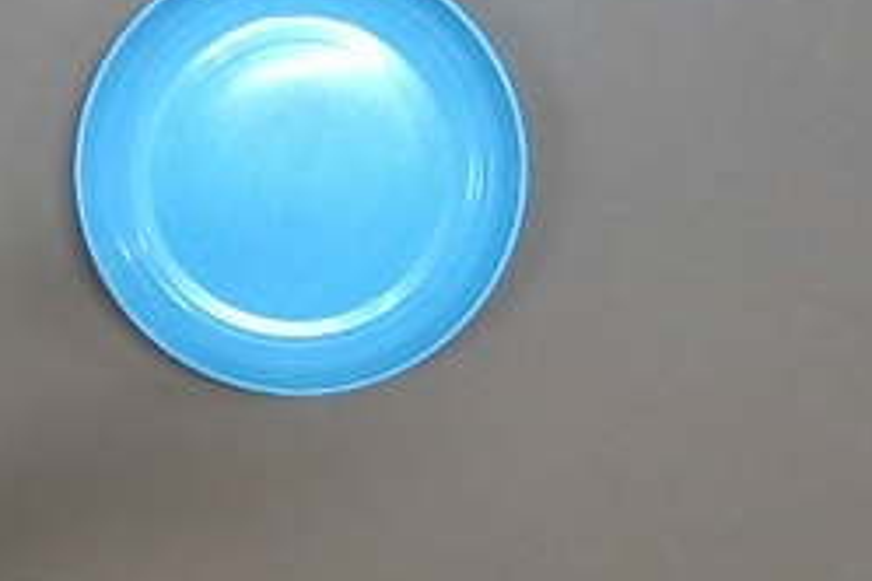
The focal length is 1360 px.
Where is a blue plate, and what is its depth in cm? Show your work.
Location: (302, 169)
Edge pixels: (140, 329), (460, 10)
Apparent size = √((460 − 140)² + (329 − 10)²) = 452 px
Real size ≈ 19.7 cm
Distance = focal length × real size / apparent size = 1360 × 19.7 / 452 = 59.3 cm
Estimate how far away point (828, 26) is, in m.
0.611
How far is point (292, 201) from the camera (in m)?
0.608
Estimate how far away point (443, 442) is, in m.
0.634
